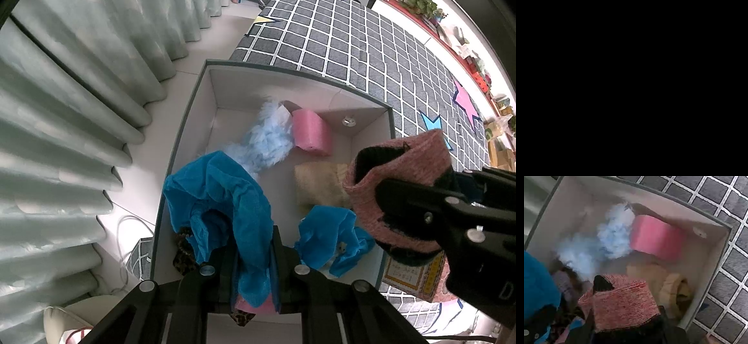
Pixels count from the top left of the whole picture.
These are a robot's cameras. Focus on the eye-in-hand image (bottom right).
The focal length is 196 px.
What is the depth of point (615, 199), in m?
0.26
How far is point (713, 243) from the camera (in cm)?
22.7
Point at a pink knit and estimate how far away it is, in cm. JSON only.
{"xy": [623, 307], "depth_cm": 9.6}
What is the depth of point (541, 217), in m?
0.22
